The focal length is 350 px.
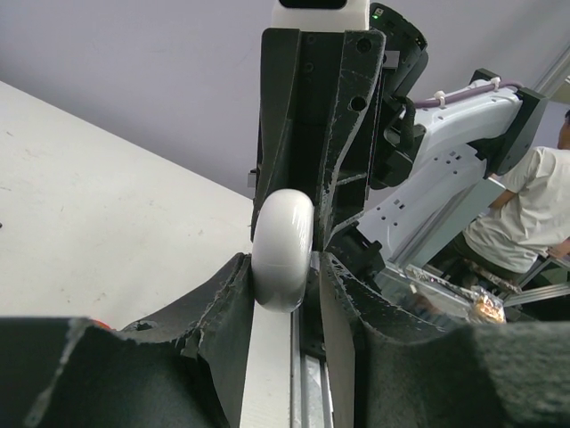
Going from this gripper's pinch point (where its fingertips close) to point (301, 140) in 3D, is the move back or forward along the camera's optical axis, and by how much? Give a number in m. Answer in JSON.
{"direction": "forward", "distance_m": 0.059}

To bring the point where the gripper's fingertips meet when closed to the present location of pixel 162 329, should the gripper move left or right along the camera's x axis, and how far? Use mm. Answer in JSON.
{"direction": "left", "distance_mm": 24}

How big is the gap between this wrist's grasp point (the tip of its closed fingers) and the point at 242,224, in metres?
0.518

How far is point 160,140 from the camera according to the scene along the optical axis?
749 millimetres

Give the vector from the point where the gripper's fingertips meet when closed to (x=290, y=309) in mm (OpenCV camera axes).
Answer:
(2, 19, -9)

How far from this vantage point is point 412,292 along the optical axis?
2.671 feet

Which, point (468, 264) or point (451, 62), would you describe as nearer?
point (451, 62)

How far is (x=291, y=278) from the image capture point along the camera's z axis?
130 millimetres

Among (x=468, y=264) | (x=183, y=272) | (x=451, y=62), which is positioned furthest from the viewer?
(x=468, y=264)

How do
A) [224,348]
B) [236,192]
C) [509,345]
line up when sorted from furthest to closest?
[236,192], [224,348], [509,345]

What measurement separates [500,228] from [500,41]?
45.83 inches

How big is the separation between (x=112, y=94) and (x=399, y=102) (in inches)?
24.61

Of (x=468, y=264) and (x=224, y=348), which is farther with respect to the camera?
(x=468, y=264)

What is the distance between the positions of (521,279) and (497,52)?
6.049 feet

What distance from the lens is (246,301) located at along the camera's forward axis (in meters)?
0.130

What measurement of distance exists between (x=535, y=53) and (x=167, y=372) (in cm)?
83.5

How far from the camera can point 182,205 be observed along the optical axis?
2.006 feet

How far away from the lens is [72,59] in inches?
26.74

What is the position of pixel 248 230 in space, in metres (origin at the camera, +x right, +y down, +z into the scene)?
(-0.069, 0.024, 0.651)

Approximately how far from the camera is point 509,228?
1.508m

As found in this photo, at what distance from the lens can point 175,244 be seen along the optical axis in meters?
0.516

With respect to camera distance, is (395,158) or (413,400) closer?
(413,400)

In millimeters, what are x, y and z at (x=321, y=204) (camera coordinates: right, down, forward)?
(16, -6, 152)

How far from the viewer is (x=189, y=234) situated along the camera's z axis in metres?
0.553

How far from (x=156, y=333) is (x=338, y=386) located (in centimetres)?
5.5

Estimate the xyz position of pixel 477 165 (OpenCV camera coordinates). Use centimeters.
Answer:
(25.7, -6.9, 46.3)

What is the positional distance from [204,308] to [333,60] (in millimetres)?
165
